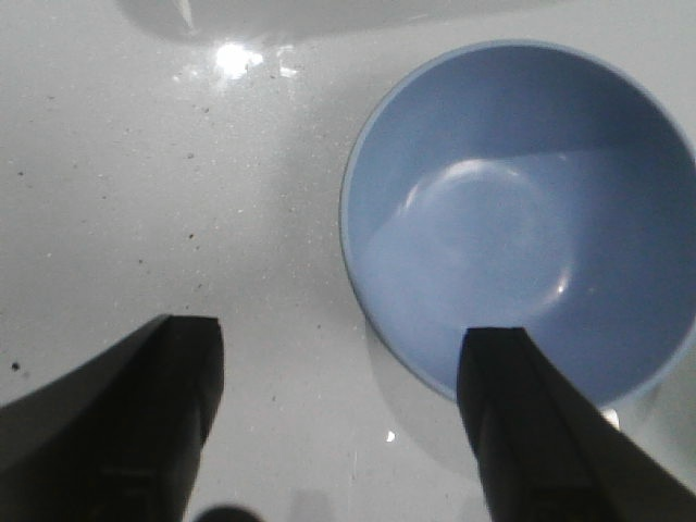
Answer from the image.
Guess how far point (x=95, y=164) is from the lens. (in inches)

9.6

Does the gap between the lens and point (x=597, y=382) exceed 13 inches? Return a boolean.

false

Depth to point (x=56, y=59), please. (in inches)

10.0

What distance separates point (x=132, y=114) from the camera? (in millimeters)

250

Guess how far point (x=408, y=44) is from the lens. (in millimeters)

264

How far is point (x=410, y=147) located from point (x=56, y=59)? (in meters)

0.172

